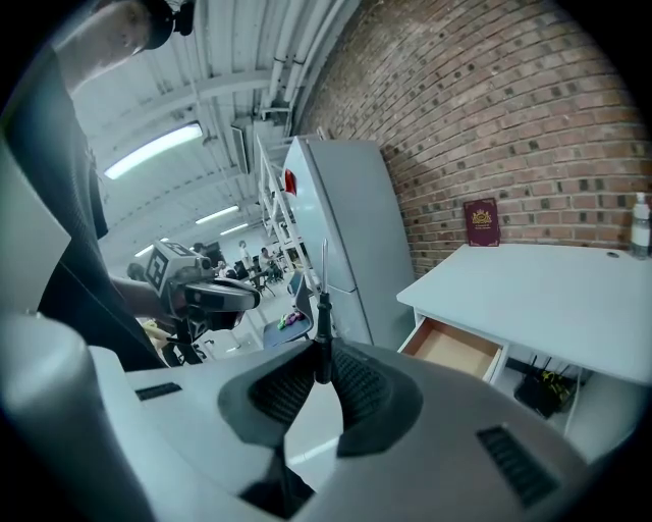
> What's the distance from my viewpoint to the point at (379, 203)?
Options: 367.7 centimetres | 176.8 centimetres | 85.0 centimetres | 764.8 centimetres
85.0 centimetres
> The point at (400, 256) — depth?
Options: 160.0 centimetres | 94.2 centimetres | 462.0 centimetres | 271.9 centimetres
94.2 centimetres
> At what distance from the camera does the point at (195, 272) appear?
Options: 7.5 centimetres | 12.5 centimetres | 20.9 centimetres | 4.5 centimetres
20.9 centimetres
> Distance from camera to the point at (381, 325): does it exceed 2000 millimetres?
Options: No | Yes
No
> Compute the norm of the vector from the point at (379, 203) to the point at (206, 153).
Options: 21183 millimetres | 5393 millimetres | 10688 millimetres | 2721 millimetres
2721 millimetres
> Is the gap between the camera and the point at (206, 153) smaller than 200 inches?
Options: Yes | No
Yes
